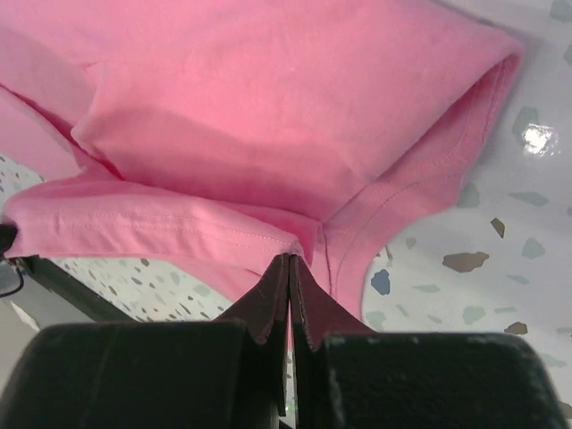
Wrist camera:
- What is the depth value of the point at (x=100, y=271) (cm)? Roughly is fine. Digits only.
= 47
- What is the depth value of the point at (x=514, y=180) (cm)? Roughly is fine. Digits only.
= 14
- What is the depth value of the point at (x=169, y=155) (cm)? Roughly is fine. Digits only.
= 24
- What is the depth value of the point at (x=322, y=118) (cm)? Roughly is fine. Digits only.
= 16
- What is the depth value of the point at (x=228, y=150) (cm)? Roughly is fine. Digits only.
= 21
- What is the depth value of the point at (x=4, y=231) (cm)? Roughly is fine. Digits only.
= 20
